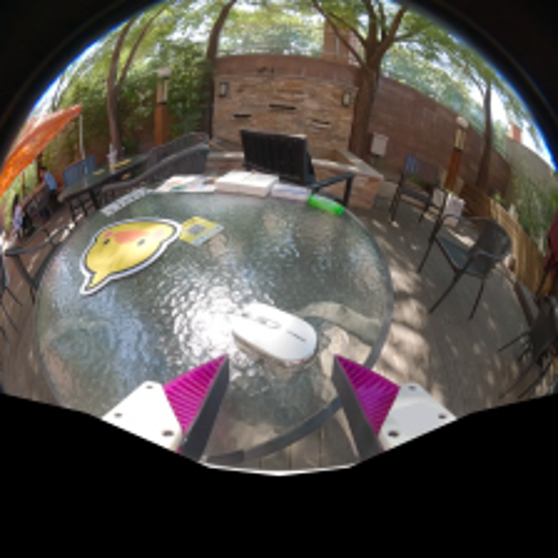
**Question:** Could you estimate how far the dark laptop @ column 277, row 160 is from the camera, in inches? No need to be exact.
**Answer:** around 39 inches

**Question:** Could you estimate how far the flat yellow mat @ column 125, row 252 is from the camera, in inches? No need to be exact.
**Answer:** around 13 inches

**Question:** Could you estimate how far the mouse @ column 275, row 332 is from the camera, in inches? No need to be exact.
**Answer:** around 9 inches

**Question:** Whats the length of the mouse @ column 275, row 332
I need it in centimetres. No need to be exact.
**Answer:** around 10 centimetres

